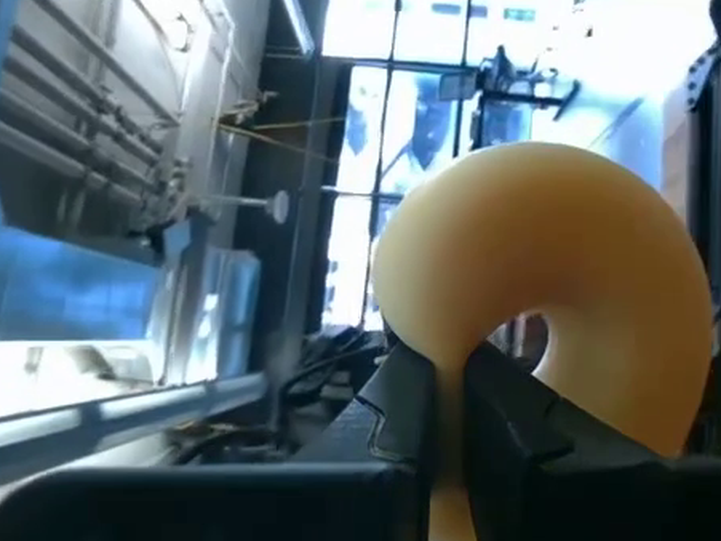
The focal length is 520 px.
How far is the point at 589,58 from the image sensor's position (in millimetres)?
3698

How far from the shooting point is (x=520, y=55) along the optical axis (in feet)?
14.78

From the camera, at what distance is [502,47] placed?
4527 millimetres

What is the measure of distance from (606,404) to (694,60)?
0.66m

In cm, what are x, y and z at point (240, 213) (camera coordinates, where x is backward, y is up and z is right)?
(-471.0, 50.3, -105.0)

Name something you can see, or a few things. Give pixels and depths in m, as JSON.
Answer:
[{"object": "donut", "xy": [557, 282], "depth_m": 0.096}]

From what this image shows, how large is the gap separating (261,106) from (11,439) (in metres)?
3.68

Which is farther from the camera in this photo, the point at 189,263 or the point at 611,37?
the point at 189,263

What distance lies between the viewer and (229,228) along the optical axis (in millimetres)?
4638

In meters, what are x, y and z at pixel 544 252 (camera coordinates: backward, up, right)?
(-0.093, 0.003, 0.034)

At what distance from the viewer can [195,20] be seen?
12.557ft

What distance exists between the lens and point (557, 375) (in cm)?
10.9

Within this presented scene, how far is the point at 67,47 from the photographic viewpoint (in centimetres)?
274.9

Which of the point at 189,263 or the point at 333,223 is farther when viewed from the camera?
the point at 333,223

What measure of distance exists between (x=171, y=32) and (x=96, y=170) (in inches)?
45.91

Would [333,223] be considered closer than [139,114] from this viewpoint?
No

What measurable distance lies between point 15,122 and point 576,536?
3.00 meters

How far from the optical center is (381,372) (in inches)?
3.32
